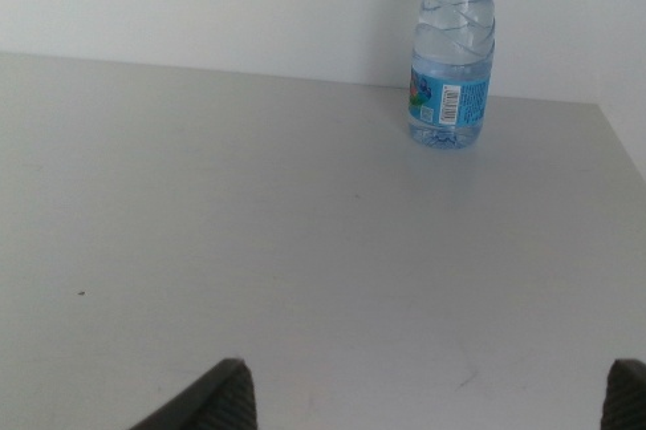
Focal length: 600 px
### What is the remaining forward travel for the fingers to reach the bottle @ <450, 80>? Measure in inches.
15.5 inches in the pointing direction.

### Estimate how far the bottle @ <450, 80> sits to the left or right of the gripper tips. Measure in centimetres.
3.2 centimetres to the right, approximately.

